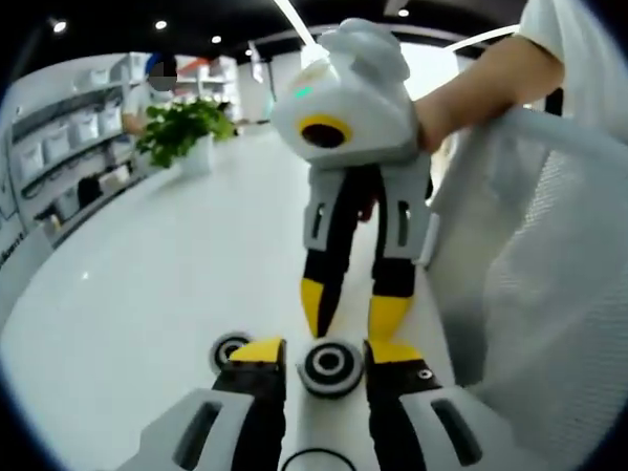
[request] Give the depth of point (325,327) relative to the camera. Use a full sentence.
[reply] The distance from the camera to point (325,327) comes out to 153mm.
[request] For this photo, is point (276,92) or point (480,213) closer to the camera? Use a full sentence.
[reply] Of point (276,92) and point (480,213), the shallower in depth is point (480,213).
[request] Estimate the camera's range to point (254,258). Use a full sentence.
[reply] The distance from the camera to point (254,258) is 258mm.
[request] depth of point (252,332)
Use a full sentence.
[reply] The distance from the camera to point (252,332) comes out to 170mm.
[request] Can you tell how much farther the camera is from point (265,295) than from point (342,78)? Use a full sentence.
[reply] Subtracting the depth of point (342,78) from that of point (265,295) gives 126mm.
